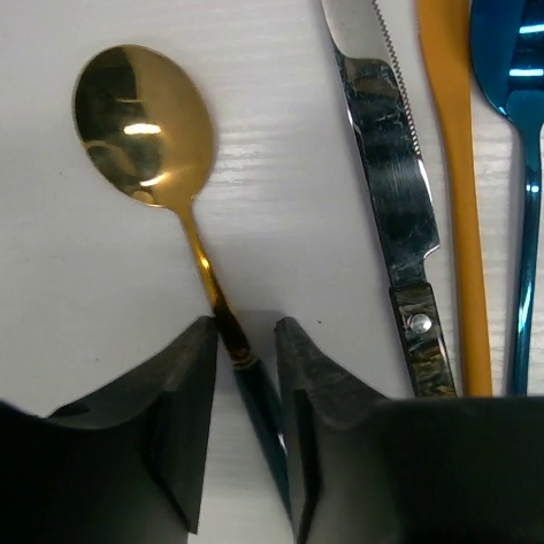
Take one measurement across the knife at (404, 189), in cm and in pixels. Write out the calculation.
Physical size ≈ 1.8 cm
Edge pixels: (370, 198), (428, 184)
Size in the image = √((428 - 370)² + (198 - 184)²) = 60 px
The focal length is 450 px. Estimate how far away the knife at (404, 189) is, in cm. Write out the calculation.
Distance from the camera = focal length × physical size / size in the image = 450 × 1.8 / 60 = 13.5 cm
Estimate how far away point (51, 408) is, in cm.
16.6
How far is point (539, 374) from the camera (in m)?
0.14
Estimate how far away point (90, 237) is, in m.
0.15
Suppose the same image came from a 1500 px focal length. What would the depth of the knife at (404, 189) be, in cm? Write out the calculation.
Distance from the camera = focal length × physical size / size in the image = 1500 × 1.8 / 60 = 45.0 cm
